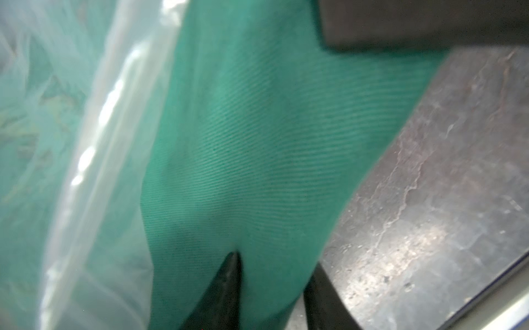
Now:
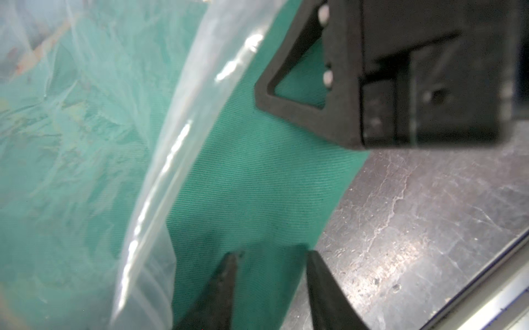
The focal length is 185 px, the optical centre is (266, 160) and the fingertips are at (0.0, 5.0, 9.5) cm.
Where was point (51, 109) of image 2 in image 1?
[30, 106]
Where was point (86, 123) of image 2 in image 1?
[62, 119]
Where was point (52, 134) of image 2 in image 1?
[29, 134]
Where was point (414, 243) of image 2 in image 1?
[429, 237]
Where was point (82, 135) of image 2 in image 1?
[58, 132]
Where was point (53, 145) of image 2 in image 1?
[29, 146]
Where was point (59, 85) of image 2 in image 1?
[37, 81]
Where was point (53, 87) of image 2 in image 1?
[31, 84]
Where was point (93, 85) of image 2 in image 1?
[65, 77]
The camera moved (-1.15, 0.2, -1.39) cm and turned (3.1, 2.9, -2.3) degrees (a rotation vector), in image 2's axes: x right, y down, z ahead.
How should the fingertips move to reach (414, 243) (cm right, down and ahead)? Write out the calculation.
Match in image 1: (429, 237)
Lens distortion: small
Without the rotation = (429, 237) rotated by (-3.1, -2.9, 2.3) degrees = (413, 252)
Parallax in y = 252 - 243 = 9 px, too small to triangulate
Depth: about 16.6 cm
Right of the camera: about 13.3 cm
Down from the camera: about 7.0 cm
From the fingertips = (right, down, depth) - fingertips = (13.3, 7.0, 16.6) - (0.0, 5.0, 9.5) = (13.3, 2.0, 7.1) cm
Would the fingertips close on that exact spot? no
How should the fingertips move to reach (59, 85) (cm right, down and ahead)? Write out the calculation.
Match in image 1: (37, 81)
Lens distortion: small
Without the rotation = (37, 81) rotated by (-3.1, -2.9, 2.3) degrees = (21, 78)
Parallax in x = 21 - 59 = -38 px
Pixels from centre = 21 - 266 = -245 px
Depth = (focal length * move right - pixels from centre * move ahead) / parallax = (185 * (-1.15) - (-245) * (-1.39)) / (-38) = (-212.75 - 340.55) / (-38) = -553.3 / (-38) = 14.6 cm
Right of the camera: about -16.4 cm
Down from the camera: about -5.6 cm
From the fingertips = (right, down, depth) - fingertips = (-16.4, -5.6, 14.6) - (0.0, 5.0, 9.5) = (-16.4, -10.6, 5.1) cm
Would the fingertips close on that exact spot? no
